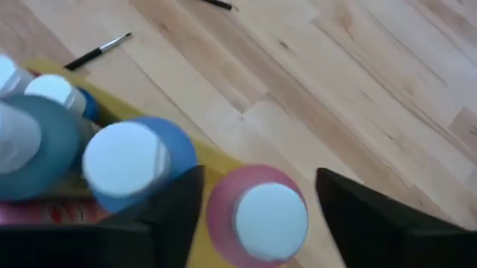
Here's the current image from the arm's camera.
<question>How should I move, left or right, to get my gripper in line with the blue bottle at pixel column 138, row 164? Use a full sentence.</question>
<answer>Aligning the TCP with the blue bottle at pixel column 138, row 164 requires a shift to the left.</answer>
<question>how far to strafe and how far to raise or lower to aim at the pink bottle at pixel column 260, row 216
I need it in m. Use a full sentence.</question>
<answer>In the plane at right angles to the fingers, the tool must move to align with the pink bottle at pixel column 260, row 216 by 0.003 m left and 0.001 m down.</answer>
